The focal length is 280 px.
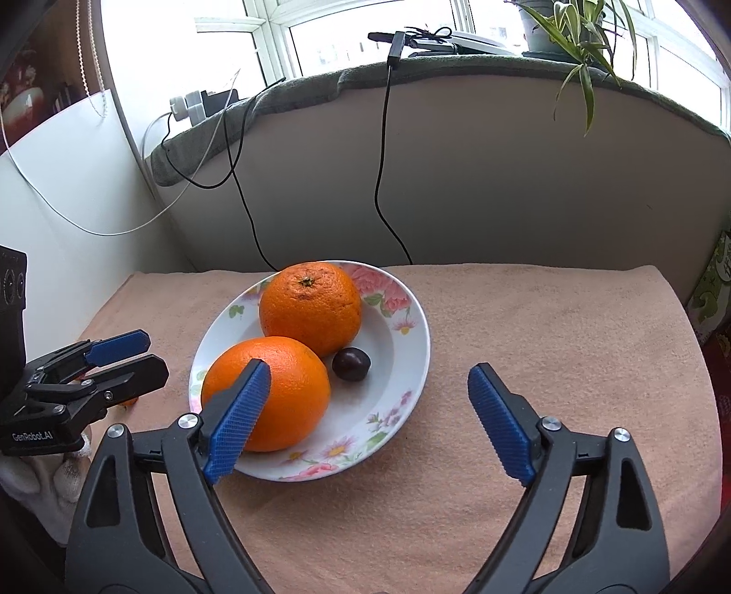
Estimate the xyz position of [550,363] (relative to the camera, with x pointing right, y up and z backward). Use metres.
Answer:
(0.126, -0.051, -0.160)

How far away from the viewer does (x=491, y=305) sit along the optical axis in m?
0.208

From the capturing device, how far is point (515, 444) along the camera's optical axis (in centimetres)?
6.5

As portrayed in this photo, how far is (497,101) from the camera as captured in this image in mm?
244

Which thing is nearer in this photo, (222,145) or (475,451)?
(475,451)

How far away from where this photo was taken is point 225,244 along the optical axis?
491 millimetres

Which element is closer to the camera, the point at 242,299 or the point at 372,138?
the point at 242,299

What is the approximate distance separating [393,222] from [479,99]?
0.204 meters

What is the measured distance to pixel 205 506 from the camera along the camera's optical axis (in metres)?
0.039

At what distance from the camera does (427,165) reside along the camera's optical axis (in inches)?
12.61

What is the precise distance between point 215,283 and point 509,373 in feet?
1.080

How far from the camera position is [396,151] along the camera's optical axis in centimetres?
31.6

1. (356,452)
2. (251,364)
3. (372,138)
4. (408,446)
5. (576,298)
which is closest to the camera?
(251,364)

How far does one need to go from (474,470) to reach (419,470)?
3.2cm

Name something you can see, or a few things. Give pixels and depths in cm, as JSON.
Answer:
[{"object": "peach-towelled desk", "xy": [548, 342], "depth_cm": 17.2}, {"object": "floral plate", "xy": [411, 320], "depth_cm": 18.1}]

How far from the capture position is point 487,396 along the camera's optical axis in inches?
3.54

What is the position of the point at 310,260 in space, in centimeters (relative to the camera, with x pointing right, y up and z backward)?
(-9.5, 4.8, -46.5)

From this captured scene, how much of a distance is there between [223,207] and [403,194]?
307mm
